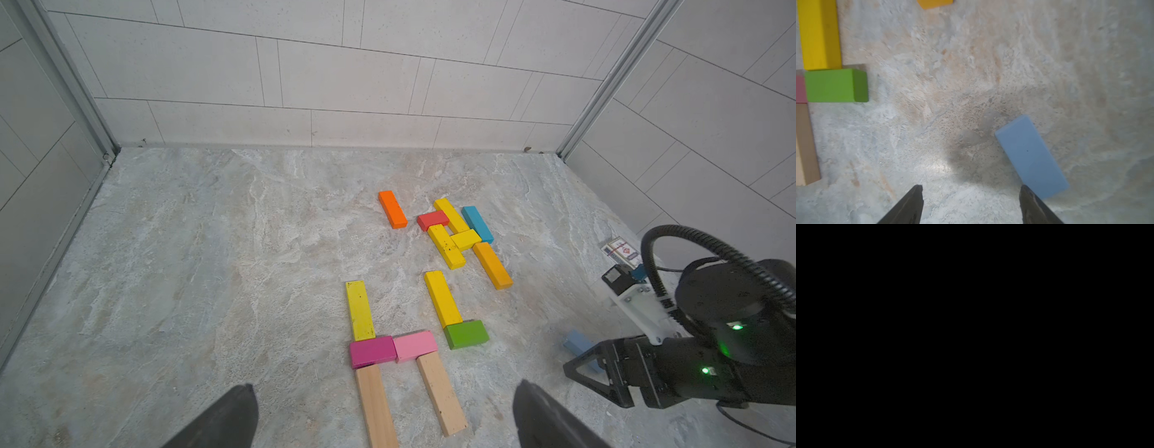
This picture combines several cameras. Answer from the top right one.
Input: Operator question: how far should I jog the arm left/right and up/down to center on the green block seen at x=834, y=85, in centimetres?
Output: Approximately 14 centimetres left and 6 centimetres up.
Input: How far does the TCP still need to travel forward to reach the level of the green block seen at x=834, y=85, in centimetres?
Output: Close to 6 centimetres.
